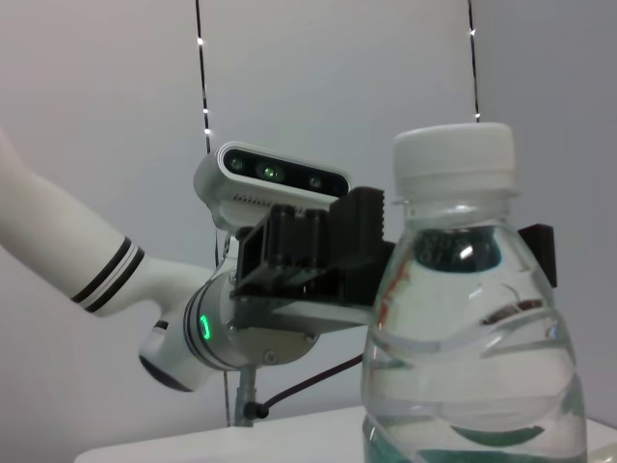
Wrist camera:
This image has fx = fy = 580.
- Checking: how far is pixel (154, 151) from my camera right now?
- Around 80.5 cm.
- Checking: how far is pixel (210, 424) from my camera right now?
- Around 80.9 cm.
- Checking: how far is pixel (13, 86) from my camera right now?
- Around 76.5 cm.
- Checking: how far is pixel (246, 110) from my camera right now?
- Around 83.4 cm.
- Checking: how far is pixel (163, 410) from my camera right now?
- Around 79.4 cm.
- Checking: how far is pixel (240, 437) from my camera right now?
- Around 75.3 cm.
